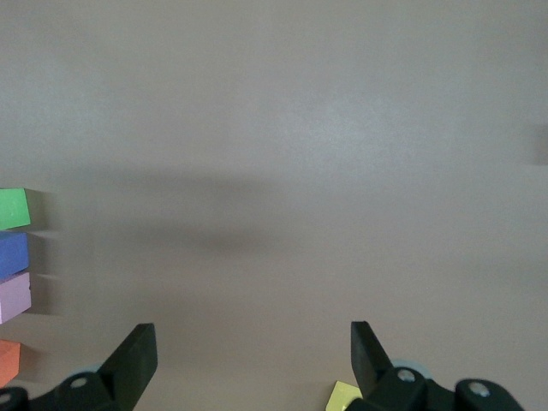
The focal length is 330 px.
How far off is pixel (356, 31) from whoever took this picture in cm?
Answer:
47.5 centimeters
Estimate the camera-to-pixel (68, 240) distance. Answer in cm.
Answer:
53.5 centimeters
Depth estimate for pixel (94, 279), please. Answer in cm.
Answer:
54.3 centimeters
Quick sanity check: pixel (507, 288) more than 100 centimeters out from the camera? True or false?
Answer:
false
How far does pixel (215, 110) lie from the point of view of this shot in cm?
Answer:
49.7 centimeters
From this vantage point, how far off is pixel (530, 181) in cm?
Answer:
49.8 centimeters
